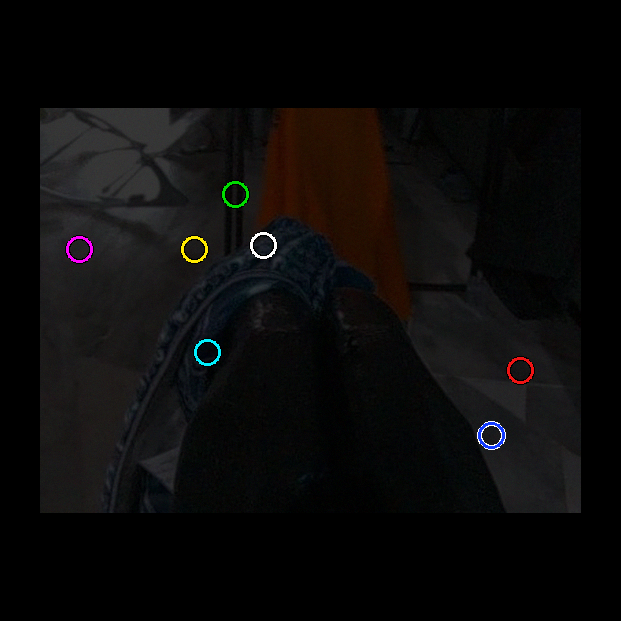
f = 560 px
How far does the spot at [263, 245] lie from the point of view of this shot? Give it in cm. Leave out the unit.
9.4
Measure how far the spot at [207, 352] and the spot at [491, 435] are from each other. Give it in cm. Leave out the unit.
103.7
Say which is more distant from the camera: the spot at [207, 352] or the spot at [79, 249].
spot at [79, 249]
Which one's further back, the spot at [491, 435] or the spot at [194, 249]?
spot at [194, 249]
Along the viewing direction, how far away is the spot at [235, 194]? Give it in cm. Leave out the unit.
113.6
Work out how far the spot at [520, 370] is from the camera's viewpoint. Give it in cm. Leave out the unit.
117.4
